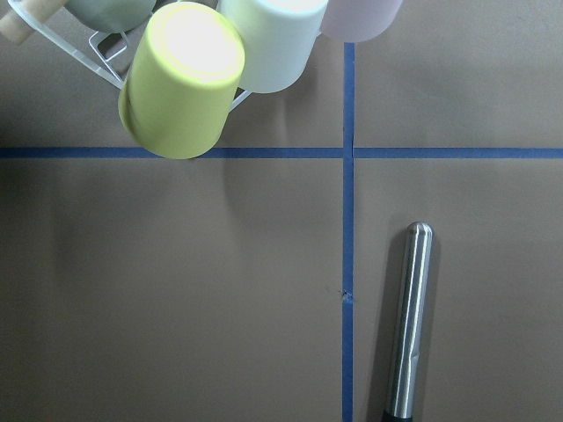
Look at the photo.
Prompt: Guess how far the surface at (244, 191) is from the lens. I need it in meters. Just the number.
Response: 0.381

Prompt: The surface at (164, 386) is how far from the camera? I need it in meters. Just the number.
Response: 0.384

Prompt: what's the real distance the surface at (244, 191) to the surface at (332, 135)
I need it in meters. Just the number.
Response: 0.096

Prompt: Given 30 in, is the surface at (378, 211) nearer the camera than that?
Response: yes

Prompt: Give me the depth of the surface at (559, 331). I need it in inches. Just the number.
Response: 14.9

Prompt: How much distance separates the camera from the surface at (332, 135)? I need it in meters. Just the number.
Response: 0.379

